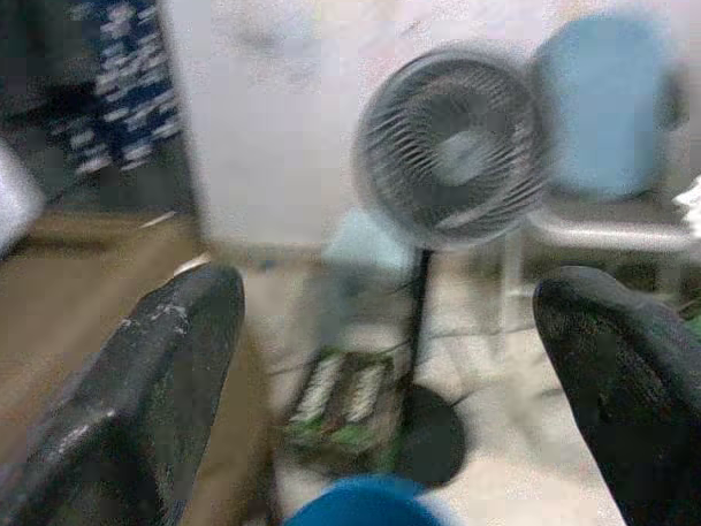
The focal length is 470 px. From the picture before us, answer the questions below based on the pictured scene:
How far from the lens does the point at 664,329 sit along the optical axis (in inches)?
2.60

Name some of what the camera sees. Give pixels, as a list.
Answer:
- chair (607,167)

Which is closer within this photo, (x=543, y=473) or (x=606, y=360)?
(x=606, y=360)

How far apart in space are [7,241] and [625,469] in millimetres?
406

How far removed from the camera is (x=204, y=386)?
3.09 inches

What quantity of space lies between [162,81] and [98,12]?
203 mm

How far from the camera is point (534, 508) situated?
855 millimetres

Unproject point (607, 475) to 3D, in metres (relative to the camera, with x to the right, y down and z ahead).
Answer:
(0.043, 0.036, 0.077)

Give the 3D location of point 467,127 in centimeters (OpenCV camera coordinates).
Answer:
(14.6, -16.9, 57.6)

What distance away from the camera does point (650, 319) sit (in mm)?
68

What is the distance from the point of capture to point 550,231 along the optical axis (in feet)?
3.29

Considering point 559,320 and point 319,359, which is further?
point 319,359

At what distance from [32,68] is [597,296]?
971mm

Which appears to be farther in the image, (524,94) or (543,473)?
(543,473)

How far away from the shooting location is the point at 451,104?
570mm

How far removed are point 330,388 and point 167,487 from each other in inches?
34.61

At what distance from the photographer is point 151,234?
1.164ft

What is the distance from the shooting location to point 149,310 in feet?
0.23
